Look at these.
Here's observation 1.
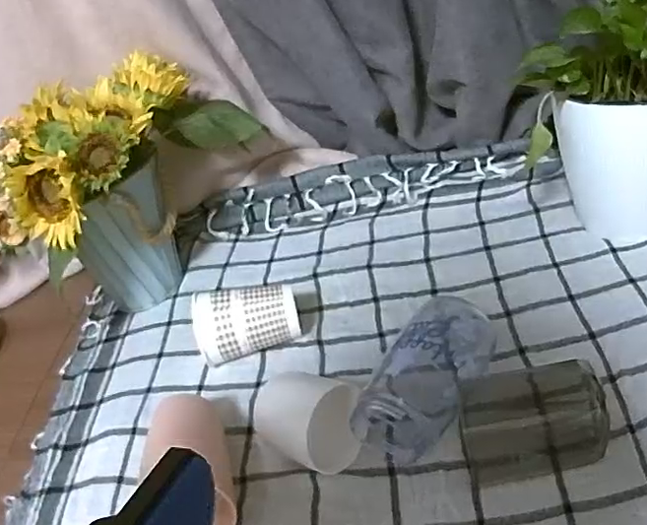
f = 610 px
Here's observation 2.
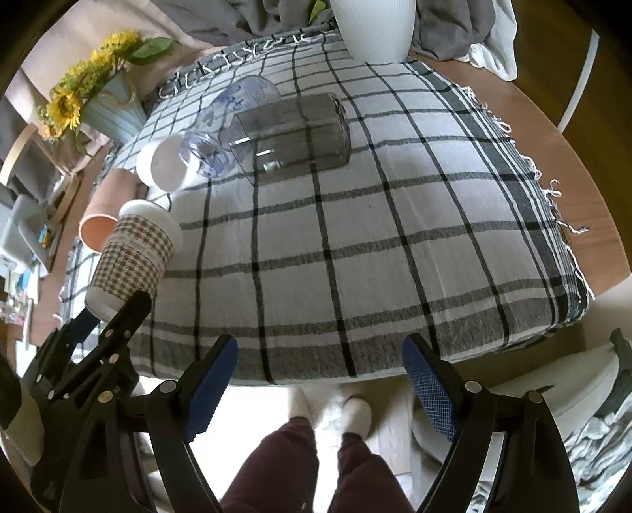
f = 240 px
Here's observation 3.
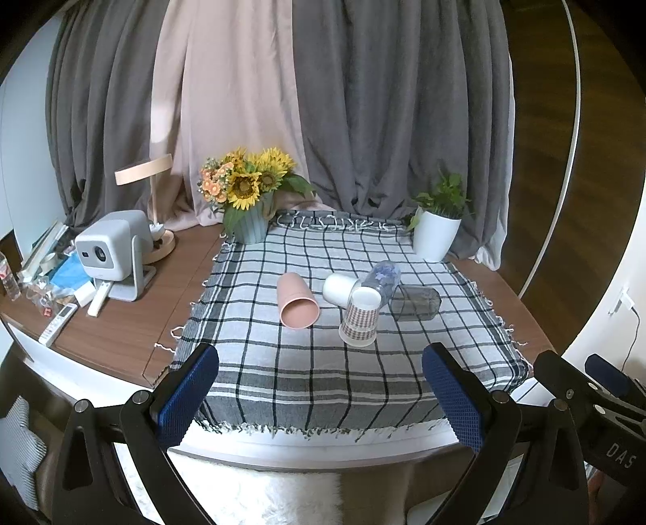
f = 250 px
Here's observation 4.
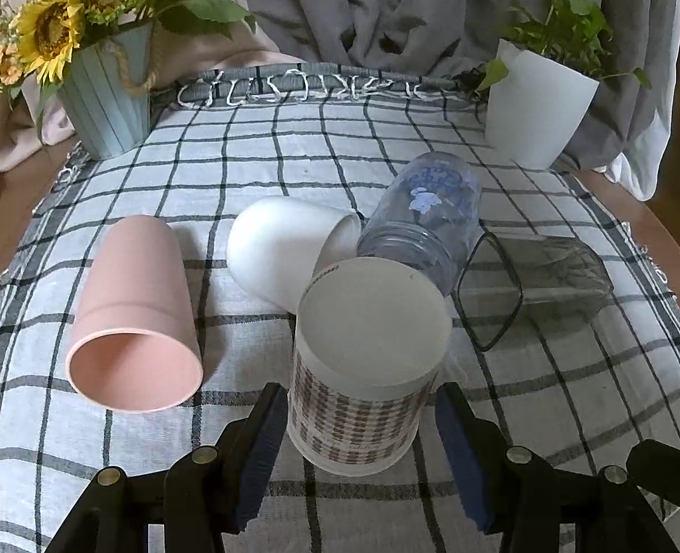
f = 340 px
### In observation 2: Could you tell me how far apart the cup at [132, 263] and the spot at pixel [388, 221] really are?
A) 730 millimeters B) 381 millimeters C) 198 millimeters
C

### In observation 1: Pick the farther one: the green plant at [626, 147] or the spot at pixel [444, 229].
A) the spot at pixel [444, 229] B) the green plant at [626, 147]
A

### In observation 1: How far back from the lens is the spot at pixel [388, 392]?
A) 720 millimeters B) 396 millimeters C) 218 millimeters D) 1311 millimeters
B

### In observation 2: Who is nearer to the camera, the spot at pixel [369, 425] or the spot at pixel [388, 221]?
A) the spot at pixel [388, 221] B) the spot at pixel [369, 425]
A

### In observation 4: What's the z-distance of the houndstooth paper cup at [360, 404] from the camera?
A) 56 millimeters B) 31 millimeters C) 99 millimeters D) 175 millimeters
C

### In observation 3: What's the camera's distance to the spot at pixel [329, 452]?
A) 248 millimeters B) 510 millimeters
B

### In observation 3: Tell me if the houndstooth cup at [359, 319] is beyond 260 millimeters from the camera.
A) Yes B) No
A

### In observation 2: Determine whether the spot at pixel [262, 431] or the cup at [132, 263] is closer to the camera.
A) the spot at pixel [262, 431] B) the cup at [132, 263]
B

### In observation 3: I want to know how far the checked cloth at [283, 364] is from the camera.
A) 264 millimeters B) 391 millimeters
B

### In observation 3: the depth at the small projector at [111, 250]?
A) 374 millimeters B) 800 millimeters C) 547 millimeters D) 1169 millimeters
A

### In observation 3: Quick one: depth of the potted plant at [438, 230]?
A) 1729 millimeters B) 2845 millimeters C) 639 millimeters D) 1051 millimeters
C

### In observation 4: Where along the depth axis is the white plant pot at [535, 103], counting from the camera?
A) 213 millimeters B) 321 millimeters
B

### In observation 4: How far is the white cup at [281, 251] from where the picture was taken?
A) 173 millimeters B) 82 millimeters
A

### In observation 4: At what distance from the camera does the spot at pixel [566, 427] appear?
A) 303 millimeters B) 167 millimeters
B

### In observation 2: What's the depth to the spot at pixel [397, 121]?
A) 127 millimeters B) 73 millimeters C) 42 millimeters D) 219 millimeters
D

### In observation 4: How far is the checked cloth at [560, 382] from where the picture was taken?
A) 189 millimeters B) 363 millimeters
A

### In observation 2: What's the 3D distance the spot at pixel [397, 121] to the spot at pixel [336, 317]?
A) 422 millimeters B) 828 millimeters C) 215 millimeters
C

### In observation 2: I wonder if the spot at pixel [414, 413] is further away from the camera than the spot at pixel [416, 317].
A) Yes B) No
A

